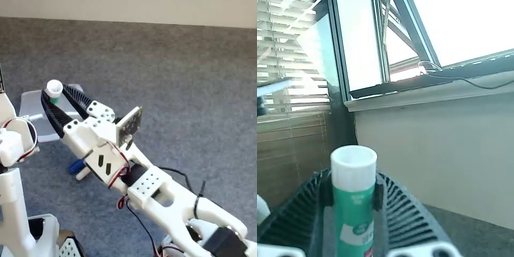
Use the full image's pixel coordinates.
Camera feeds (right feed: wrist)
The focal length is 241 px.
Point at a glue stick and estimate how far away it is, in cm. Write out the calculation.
Location: (353, 215)
Endpoints: (333, 200), (372, 200)
Size in the image = 372 - 333 = 39 px
Real size ≈ 1.9 cm
Depth = focal length * real size / size in the image = 241 * 1.9 / 39 = 11.7 cm
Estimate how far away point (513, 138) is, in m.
0.374
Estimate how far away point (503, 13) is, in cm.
60.0
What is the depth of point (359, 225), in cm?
11.8
